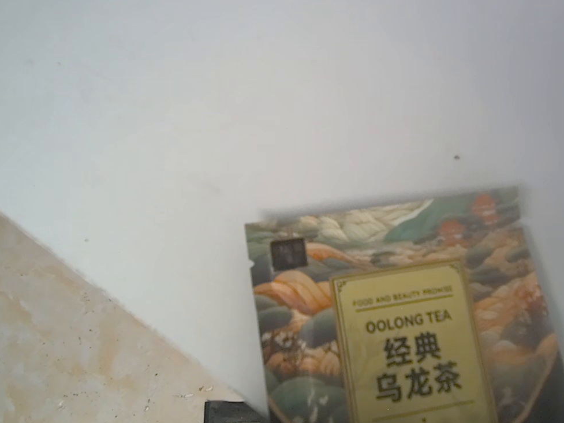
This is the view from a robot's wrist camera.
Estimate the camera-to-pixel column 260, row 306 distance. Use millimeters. From where the picture was taken, pixel column 260, row 306 is about 107mm away.
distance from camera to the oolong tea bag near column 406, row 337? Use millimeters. The distance between the lens and the oolong tea bag near column 406, row 337 is 99mm.
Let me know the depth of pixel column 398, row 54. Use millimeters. The range from the camera to pixel column 398, row 54 is 132mm.
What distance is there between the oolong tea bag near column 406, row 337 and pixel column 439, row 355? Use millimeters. Going straight from the oolong tea bag near column 406, row 337 to pixel column 439, row 355 covers 9mm.
